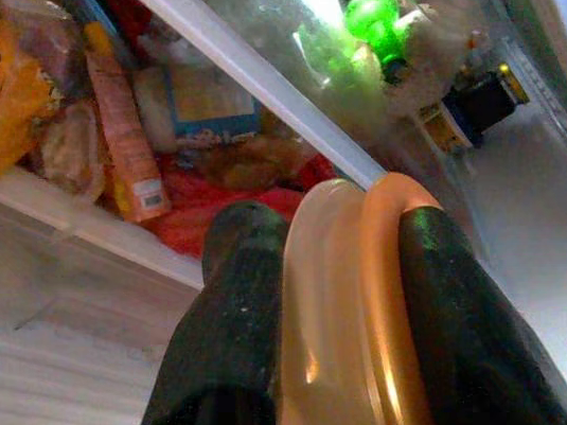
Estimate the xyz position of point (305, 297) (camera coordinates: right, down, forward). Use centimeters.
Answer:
(0.4, 1.5, 7.6)

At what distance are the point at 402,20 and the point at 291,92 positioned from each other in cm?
26.9

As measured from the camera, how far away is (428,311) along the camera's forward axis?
0.064 meters

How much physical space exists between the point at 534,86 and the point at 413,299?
0.588 metres

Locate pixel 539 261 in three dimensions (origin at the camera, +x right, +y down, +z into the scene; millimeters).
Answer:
(301, 57, 488)

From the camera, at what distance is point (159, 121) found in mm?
397

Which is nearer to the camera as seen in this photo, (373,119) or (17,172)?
(17,172)

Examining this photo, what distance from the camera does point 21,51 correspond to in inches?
12.24

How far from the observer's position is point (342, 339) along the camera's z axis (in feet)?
0.230

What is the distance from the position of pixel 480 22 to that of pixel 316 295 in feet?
1.745

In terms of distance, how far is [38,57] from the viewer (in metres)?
0.325

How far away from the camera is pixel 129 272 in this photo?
1.418ft

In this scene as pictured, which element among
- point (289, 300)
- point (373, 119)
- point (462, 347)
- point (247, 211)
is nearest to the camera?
point (462, 347)

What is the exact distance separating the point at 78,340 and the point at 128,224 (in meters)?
0.261

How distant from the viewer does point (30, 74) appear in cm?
31.4

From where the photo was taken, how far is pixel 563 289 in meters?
0.462

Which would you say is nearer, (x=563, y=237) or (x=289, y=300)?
(x=289, y=300)

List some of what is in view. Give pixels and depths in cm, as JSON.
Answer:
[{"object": "container", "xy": [354, 315], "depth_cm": 7.1}]
